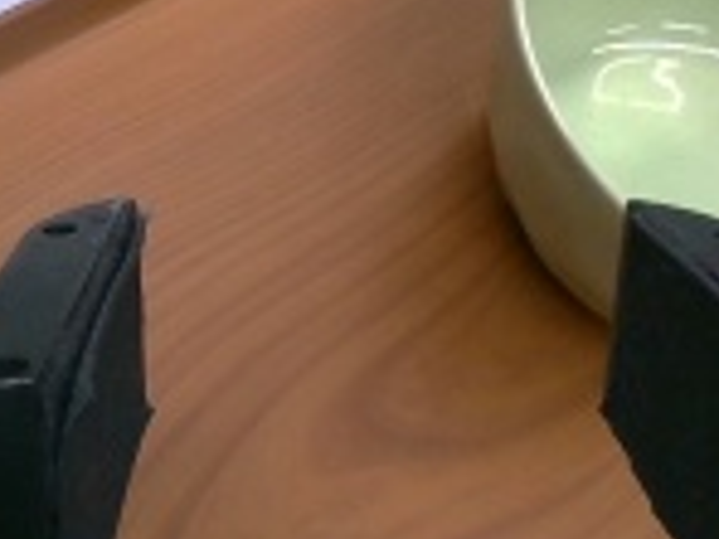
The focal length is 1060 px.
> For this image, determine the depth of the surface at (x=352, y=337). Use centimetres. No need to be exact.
23
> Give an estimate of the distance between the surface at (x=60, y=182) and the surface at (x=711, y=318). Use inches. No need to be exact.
7
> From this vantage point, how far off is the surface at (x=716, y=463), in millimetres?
88
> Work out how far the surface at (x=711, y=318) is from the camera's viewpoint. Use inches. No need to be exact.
3
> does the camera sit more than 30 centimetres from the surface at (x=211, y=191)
No
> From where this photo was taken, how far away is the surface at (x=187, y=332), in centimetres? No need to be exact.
22
